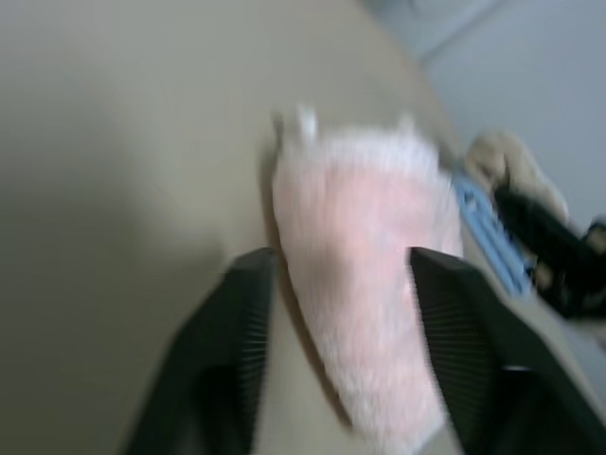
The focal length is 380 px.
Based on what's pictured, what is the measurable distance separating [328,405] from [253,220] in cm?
7.6

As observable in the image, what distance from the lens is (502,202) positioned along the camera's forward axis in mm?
245

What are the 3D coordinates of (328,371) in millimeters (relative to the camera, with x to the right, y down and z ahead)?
(9, 53, 139)

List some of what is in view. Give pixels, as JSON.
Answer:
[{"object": "towel", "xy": [365, 246]}]

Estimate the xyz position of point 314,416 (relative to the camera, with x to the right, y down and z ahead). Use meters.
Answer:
(0.004, 0.066, 0.130)

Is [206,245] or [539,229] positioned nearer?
[206,245]

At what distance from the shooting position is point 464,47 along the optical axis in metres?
0.898

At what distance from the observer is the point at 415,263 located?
101mm

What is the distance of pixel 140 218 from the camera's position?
120 millimetres

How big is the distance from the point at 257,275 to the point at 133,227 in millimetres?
57

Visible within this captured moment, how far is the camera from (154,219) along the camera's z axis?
12.3 cm

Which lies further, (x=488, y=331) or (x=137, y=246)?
(x=137, y=246)

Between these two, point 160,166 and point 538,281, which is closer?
point 160,166

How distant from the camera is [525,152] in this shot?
49.6cm

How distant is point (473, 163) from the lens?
477 millimetres

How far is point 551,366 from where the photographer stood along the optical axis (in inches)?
2.45

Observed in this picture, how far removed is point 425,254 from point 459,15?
1020 millimetres

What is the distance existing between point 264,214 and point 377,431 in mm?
95
